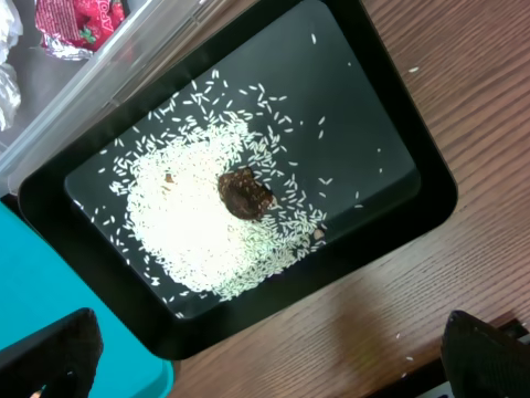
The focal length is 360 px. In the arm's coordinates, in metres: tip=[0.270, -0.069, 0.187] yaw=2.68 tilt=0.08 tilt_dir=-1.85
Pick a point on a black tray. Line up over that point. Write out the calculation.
Black tray: pixel (406, 194)
Spot straight below the gripper: (275, 157)
Error right in the picture: about 0.104 m
Error up in the picture: about -0.027 m
Picture right, in the arm's axes = (cos(yaw), sin(yaw)) = (cos(2.68), sin(2.68)) = (-0.895, 0.445)
Picture up, in the arm's axes = (-sin(yaw), cos(yaw)) = (-0.445, -0.895)
Move = error right * picture right + error up * picture up = 0.104 * (-0.895, 0.445) + (-0.027) * (-0.445, -0.895) = (-0.081, 0.070) m
New position = tip + move = (0.270, -0.069) + (-0.081, 0.070) = (0.189, 0.001) m
Distance to move = sqrt((-0.081)^2 + 0.070^2) = 0.107 m
Lined up already (within 0.02 m)? 0.107 >= 0.02, so no
